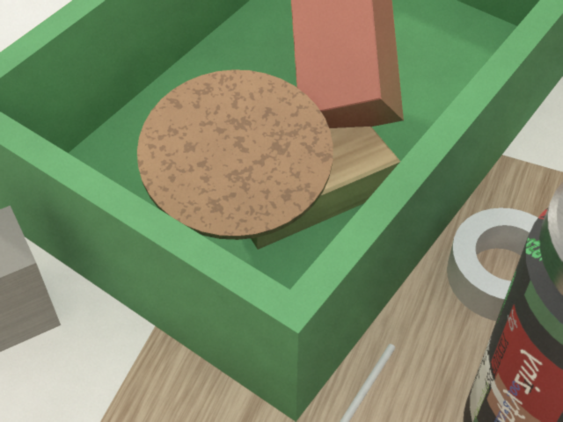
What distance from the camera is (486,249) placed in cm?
42.4

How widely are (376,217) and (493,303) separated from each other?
85 millimetres

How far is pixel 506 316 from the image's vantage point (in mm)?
291

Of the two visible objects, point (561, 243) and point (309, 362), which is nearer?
point (561, 243)

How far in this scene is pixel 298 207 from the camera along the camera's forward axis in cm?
38.2

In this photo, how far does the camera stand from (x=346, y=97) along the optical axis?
16.01 inches

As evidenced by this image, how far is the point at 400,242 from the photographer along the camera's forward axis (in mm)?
370

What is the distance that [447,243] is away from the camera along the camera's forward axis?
1.400 ft

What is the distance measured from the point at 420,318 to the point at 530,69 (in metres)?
0.13

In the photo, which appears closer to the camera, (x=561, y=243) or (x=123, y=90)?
(x=561, y=243)

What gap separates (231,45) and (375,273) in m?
0.21

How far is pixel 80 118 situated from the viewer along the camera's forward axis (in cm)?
45.5

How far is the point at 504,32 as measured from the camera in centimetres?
52.0

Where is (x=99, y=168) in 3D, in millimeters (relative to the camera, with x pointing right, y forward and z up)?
(-96, 454, 22)

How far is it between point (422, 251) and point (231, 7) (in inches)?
8.13

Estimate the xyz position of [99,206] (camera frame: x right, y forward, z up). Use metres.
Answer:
(-0.073, 0.346, 0.002)

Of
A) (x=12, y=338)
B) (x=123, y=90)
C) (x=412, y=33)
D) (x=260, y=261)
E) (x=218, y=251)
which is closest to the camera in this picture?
(x=218, y=251)
